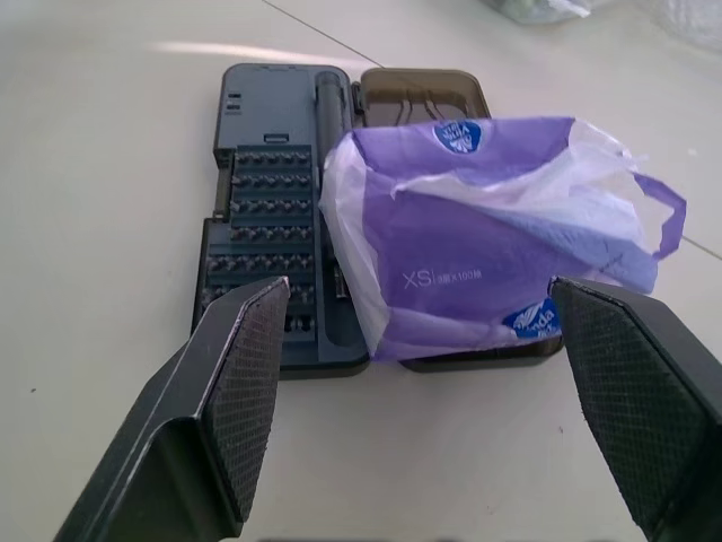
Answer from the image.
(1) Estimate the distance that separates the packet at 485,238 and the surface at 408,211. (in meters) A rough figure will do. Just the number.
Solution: 0.03
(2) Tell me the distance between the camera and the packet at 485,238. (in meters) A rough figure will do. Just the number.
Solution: 0.15
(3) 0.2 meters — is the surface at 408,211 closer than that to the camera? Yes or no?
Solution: yes
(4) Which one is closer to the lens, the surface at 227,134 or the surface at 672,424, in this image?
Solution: surface at 672,424
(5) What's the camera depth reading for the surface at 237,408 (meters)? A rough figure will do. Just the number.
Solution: 0.07
